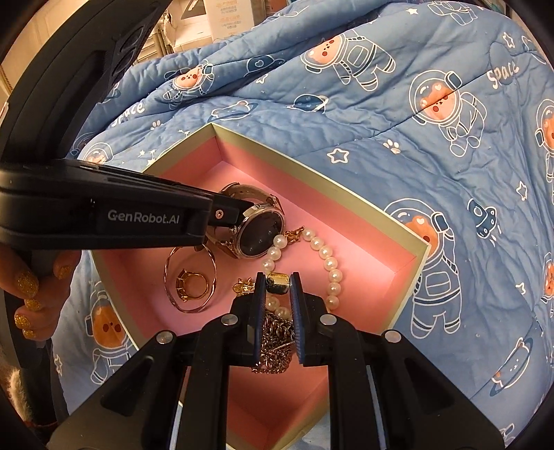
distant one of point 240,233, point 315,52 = point 315,52
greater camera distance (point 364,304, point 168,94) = point 168,94
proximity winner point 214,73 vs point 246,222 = point 246,222
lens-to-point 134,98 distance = 247 mm
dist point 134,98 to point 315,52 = 286 mm
